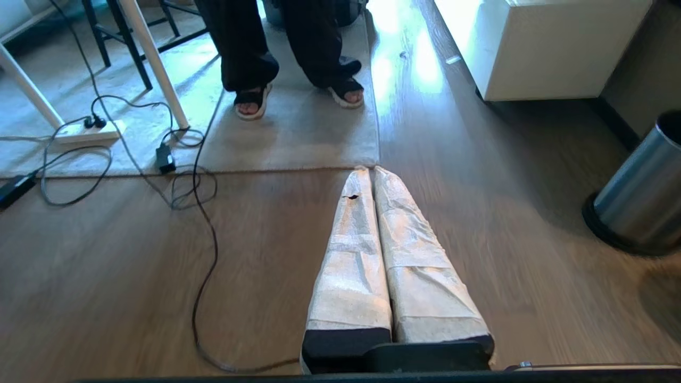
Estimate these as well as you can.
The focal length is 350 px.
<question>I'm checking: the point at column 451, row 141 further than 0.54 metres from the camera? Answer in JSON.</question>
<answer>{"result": true}</answer>
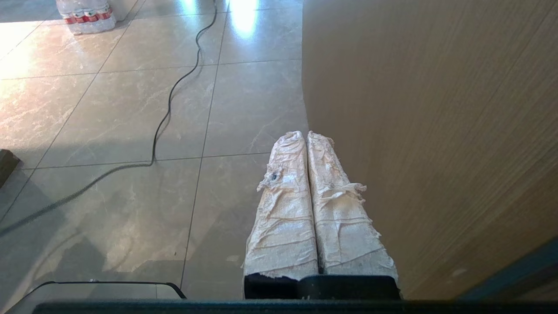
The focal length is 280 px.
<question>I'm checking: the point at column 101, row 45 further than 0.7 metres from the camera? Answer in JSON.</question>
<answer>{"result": true}</answer>
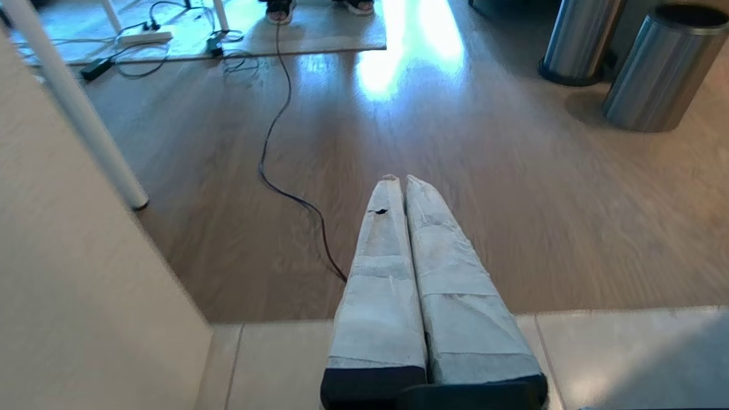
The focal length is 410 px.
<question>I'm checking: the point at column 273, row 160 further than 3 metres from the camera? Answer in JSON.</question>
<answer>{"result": false}</answer>
